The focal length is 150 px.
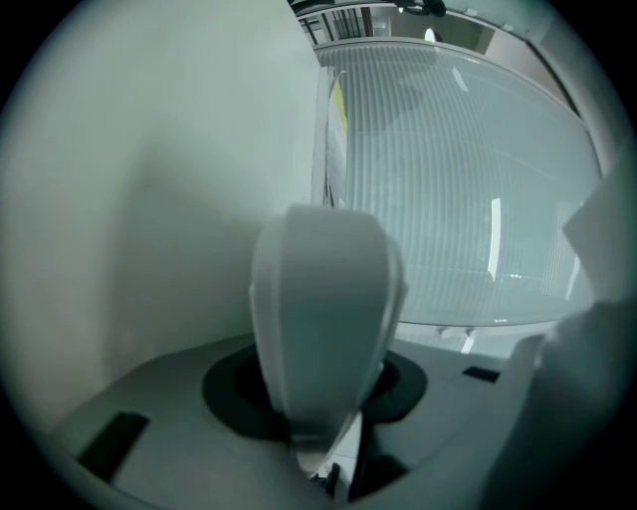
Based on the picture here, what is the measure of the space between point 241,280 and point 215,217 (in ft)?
0.12

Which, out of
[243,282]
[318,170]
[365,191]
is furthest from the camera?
[365,191]

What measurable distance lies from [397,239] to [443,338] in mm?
315

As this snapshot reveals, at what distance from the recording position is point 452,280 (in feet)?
0.99

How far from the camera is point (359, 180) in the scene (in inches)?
11.94

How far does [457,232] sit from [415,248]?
122 mm

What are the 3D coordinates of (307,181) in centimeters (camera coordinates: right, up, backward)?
(-1.1, 7.0, -13.5)

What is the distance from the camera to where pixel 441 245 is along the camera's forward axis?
0.29 meters

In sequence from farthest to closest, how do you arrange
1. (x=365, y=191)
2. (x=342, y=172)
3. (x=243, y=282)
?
(x=365, y=191) → (x=342, y=172) → (x=243, y=282)

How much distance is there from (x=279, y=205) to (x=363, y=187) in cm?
26.5

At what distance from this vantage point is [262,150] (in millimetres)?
76

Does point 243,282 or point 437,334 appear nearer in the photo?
point 243,282

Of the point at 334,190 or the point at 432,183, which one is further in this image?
the point at 432,183

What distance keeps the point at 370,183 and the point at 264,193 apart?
28.6 cm

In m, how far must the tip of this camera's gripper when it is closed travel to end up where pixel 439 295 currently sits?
0.37

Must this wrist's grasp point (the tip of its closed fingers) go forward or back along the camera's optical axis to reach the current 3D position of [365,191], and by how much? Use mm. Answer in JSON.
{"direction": "forward", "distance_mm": 196}

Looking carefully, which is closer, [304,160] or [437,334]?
[304,160]

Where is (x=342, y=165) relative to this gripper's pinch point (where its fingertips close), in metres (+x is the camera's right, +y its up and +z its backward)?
(0.031, 0.199, -0.114)

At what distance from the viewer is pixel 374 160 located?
0.29m

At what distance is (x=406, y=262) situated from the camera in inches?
12.48

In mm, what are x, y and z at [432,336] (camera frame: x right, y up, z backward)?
(308, -222, -320)

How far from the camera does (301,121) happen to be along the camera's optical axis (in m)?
0.11

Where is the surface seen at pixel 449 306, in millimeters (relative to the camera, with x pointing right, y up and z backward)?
(343, -136, -310)

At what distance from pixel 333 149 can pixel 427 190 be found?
9.96 inches

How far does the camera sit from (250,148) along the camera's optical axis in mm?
68

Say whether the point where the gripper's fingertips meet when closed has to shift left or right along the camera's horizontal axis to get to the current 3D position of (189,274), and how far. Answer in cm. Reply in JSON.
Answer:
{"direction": "left", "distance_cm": 5.9}

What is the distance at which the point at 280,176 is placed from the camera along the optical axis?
97mm
